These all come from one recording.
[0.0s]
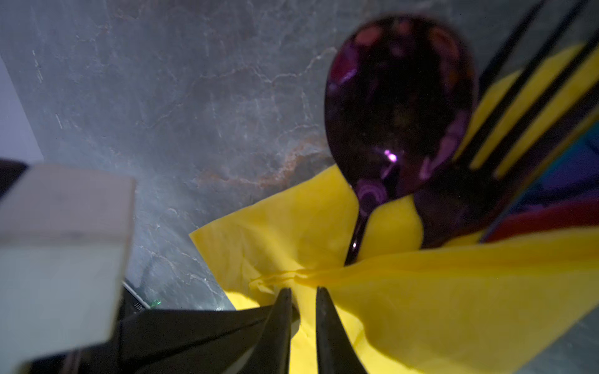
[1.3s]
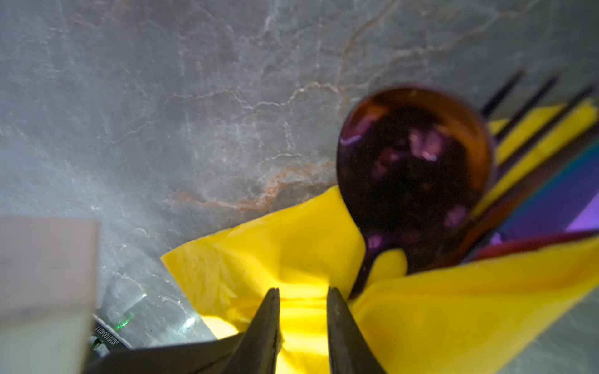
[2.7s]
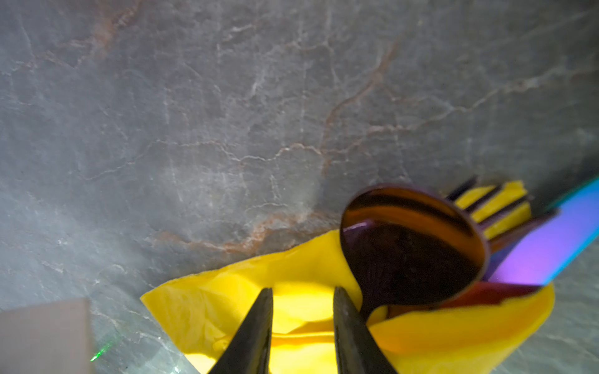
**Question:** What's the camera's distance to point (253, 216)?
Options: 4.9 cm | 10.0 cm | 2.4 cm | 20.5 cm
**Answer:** 10.0 cm

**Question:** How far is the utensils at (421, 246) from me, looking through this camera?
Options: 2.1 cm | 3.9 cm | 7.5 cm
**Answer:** 7.5 cm

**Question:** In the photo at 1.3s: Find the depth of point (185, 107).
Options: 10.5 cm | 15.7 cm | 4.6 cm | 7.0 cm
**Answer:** 10.5 cm

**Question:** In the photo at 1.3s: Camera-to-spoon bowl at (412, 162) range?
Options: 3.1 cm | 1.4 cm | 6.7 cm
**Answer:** 6.7 cm

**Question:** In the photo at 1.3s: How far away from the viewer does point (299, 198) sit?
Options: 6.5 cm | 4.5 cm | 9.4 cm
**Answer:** 9.4 cm

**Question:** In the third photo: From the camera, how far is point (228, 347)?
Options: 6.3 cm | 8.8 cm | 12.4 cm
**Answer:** 6.3 cm

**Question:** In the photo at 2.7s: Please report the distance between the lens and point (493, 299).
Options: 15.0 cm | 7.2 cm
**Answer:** 7.2 cm

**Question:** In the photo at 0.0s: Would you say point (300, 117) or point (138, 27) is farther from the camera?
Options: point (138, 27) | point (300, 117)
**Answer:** point (138, 27)

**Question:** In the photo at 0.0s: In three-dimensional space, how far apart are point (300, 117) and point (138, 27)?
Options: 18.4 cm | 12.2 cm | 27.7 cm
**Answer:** 12.2 cm

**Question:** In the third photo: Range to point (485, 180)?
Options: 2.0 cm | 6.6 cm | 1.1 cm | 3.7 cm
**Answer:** 6.6 cm

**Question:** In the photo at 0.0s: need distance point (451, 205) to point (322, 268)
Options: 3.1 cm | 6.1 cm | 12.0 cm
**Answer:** 6.1 cm

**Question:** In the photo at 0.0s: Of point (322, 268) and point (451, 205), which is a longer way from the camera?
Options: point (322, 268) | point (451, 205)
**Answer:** point (322, 268)

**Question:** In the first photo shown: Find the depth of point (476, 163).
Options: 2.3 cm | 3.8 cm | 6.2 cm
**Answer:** 6.2 cm

